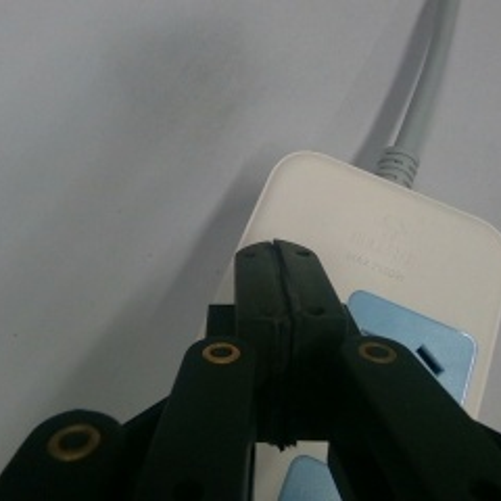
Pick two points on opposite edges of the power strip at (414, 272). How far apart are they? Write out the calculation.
True size ≈ 7.1 cm
Edge pixels: (274, 171), (496, 331)
Apparent size = √((496 − 274)² + (331 − 171)²) = 274 px
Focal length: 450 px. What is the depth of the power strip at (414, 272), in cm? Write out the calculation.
Depth = focal length × true size / apparent size = 450 × 7.1 / 274 = 11.7 cm
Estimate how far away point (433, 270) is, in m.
0.119
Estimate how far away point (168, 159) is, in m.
0.156
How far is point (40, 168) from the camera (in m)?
0.152
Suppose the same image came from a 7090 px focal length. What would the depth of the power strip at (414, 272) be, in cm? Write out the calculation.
Depth = focal length × true size / apparent size = 7090 × 7.1 / 274 = 183.7 cm
